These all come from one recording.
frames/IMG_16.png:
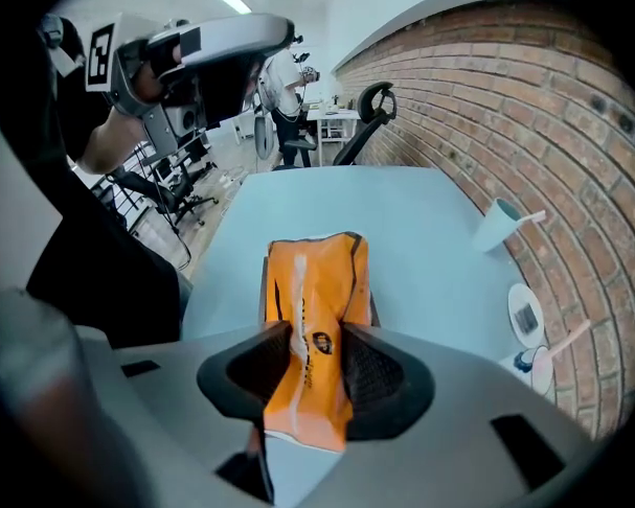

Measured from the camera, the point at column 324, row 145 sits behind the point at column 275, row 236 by 192.3 centimeters.
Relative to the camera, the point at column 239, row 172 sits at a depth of 208.2 centimeters.
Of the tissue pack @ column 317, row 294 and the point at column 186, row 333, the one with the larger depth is the point at column 186, row 333.
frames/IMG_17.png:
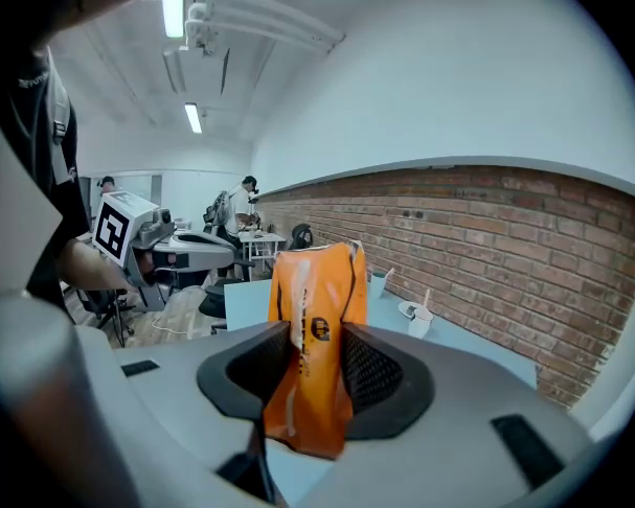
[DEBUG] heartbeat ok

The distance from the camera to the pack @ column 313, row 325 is 9.9 centimeters.
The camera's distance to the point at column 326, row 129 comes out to 101.5 centimeters.
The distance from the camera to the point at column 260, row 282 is 83.2 centimeters.
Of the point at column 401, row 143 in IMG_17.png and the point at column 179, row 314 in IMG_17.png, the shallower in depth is the point at column 401, row 143 in IMG_17.png.
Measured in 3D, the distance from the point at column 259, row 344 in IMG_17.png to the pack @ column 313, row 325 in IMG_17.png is 3.6 centimeters.
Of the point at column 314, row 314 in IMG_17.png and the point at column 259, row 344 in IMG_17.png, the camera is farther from the point at column 314, row 314 in IMG_17.png.
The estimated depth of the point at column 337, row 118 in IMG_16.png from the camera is 122.7 centimeters.
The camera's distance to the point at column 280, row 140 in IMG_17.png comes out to 189.5 centimeters.
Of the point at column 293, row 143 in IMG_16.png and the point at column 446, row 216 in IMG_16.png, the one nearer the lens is the point at column 446, row 216 in IMG_16.png.
